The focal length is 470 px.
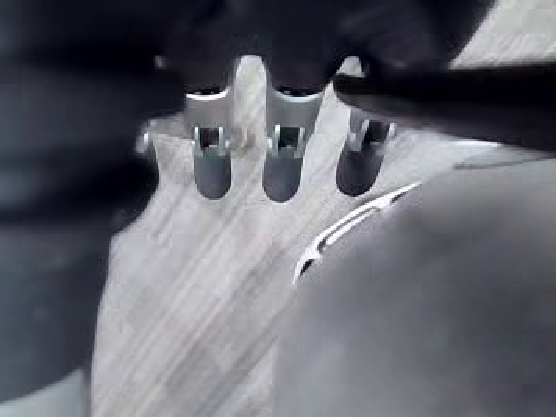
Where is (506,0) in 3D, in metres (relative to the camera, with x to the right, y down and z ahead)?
(0.249, -0.225, 0.604)

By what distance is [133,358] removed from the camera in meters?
0.746

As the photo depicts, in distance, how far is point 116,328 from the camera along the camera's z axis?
758mm

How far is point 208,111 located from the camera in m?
0.133

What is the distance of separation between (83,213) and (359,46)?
56 mm

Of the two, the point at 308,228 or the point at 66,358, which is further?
the point at 308,228

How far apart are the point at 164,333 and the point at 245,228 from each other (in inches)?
8.69

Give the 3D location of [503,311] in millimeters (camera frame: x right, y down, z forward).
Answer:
(72, 34, 161)

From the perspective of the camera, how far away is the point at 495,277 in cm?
17.5

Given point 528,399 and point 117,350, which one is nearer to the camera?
point 528,399

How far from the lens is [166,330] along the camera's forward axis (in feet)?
2.391

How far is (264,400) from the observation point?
67.2 centimetres

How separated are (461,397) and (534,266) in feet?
0.191

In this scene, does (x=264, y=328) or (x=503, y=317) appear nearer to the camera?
(x=503, y=317)

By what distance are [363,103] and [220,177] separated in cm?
8.1

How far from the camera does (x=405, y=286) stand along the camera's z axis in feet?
0.637

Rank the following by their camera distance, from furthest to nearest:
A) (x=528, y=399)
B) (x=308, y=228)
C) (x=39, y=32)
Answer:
(x=308, y=228) > (x=528, y=399) > (x=39, y=32)

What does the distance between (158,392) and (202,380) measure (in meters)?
0.089

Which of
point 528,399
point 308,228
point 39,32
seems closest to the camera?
point 39,32

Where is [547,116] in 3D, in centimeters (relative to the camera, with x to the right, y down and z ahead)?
(2.3, -0.8, 4.7)

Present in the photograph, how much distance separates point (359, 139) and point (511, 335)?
7.7cm

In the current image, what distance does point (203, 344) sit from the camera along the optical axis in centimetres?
70.6

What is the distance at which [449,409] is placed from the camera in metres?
0.138
